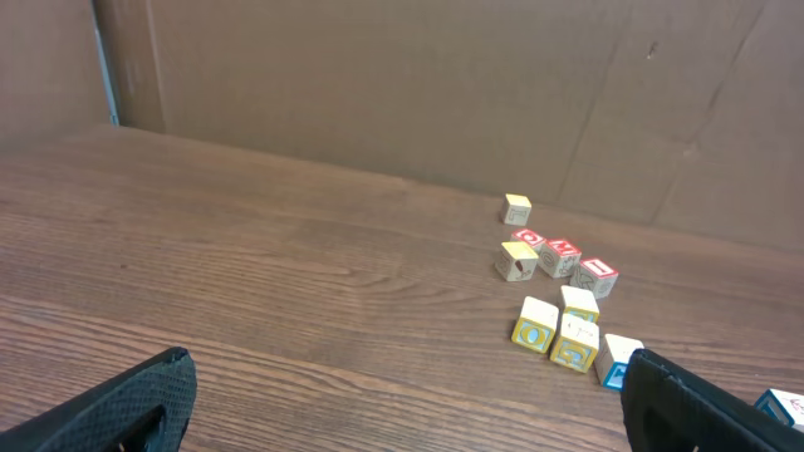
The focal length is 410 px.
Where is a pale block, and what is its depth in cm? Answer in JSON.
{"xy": [534, 330], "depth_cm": 33.6}
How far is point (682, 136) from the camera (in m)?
0.54
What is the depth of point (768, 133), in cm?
52.8
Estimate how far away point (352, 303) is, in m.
0.36
